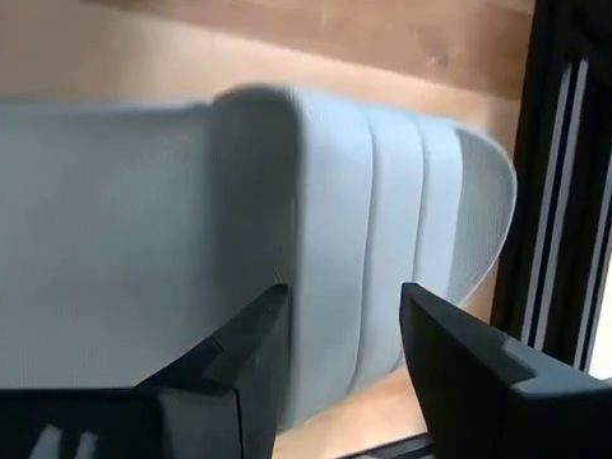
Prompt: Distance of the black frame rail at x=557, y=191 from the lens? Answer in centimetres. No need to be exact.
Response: Approximately 22cm

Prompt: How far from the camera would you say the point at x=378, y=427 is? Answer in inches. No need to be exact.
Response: Approximately 8in

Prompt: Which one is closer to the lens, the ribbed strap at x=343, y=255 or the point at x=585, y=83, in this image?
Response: The ribbed strap at x=343, y=255

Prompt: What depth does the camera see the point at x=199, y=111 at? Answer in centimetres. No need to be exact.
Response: Approximately 13cm

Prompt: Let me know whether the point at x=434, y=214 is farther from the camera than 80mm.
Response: Yes

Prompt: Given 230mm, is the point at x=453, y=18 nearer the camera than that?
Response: Yes

